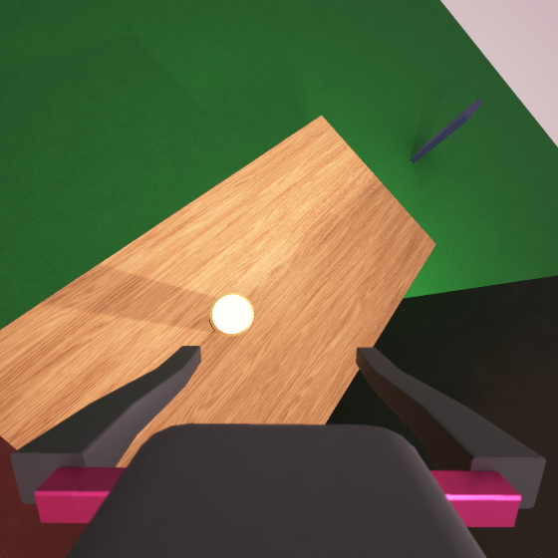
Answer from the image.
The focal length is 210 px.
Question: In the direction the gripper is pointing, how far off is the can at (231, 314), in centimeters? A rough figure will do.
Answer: Approx. 20 centimeters

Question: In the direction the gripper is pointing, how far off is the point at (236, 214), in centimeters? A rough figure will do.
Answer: Approx. 40 centimeters

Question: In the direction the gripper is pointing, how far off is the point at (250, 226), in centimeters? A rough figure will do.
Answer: Approx. 40 centimeters

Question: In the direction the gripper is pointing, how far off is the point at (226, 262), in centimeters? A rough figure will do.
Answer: Approx. 35 centimeters

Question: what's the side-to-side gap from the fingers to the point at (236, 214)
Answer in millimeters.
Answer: 98 millimeters left

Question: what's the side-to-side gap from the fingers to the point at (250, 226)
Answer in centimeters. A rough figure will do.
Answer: 7 centimeters left

